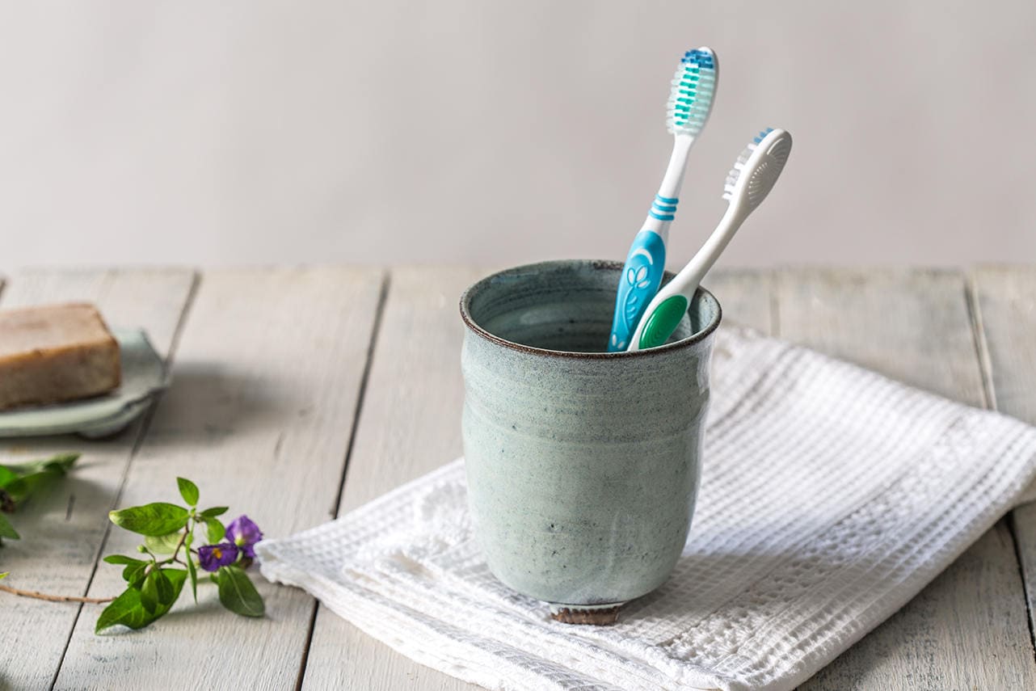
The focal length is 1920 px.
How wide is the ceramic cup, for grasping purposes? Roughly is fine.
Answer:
My estimate is 3 inches.
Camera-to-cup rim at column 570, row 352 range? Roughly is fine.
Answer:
I'd estimate 24 inches.
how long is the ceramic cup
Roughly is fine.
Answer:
Approximately 5 inches.
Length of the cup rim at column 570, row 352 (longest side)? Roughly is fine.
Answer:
It's about 3 inches long.
